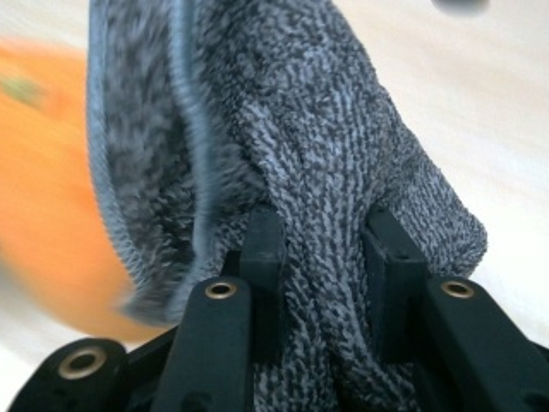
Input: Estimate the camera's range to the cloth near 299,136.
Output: 0.087 meters, roughly.
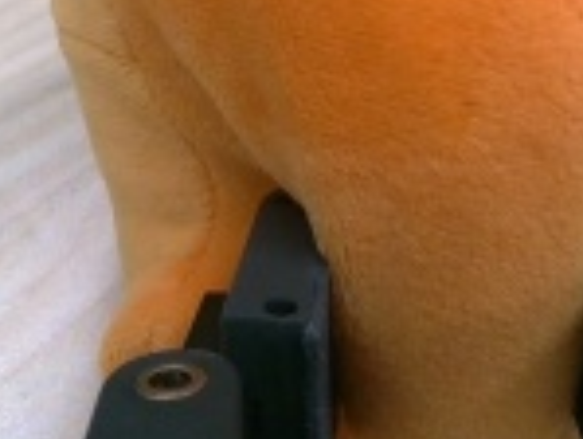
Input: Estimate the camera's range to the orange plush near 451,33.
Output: 0.072 meters, roughly.
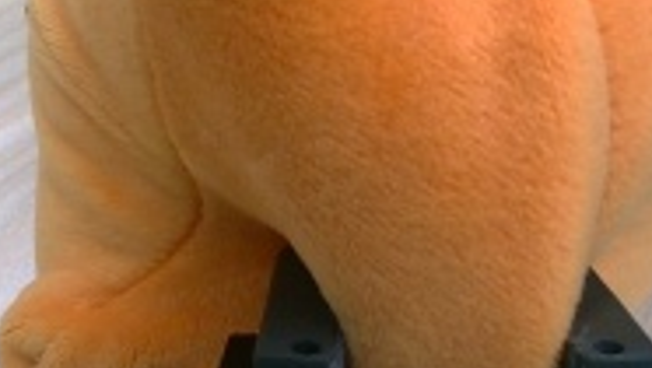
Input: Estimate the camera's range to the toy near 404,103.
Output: 0.073 meters, roughly.
